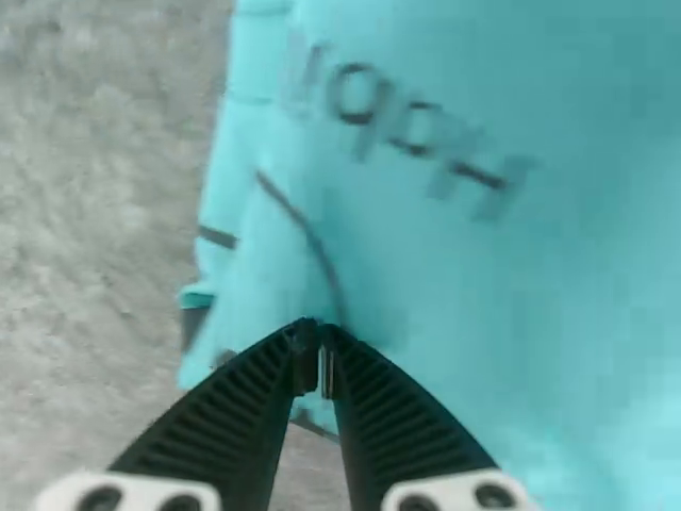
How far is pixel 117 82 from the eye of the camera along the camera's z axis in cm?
14.1

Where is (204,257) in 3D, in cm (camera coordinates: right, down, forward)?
(-5.0, 0.0, 16.3)

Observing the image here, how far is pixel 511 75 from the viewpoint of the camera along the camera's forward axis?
0.115 m

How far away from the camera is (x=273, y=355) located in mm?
115

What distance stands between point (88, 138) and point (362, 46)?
9.0 cm

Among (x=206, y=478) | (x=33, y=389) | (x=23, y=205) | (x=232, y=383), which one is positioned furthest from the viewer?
(x=33, y=389)

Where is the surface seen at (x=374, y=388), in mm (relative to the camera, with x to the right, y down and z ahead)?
(5, 29, 105)

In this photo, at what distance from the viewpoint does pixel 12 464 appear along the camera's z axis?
22.4cm

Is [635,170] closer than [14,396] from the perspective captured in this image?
Yes

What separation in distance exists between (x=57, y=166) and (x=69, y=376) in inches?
3.54

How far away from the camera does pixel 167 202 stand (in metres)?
0.157

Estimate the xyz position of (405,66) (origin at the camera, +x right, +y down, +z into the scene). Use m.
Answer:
(0.014, -0.047, 0.119)

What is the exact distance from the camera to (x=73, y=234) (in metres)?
0.164

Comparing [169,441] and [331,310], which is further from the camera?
[331,310]

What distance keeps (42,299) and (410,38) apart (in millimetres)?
158

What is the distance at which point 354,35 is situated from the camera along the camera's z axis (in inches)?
4.67

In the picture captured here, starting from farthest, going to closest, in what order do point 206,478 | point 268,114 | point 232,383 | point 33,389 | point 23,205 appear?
point 33,389, point 23,205, point 268,114, point 232,383, point 206,478

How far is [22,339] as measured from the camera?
18.7 cm

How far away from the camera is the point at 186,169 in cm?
15.2

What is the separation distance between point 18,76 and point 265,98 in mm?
76

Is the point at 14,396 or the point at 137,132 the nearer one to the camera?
the point at 137,132

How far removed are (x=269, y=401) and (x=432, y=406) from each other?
3.4cm

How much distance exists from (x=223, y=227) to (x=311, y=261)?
0.110ft
